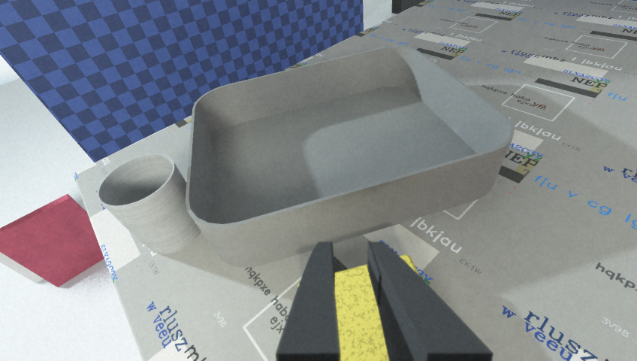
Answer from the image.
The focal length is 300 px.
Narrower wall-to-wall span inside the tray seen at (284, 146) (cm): 19.9
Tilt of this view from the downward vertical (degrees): 45
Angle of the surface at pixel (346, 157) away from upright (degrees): 90
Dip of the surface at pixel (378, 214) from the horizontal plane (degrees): 90
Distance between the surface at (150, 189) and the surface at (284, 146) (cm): 13.4
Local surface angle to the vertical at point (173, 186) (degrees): 0
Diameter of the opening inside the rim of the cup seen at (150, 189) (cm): 5.3
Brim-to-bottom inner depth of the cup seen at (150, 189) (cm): 5.9
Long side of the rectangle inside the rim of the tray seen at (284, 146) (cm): 24.7
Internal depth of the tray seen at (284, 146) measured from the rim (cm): 5.0
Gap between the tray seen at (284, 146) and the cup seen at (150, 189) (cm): 0.5
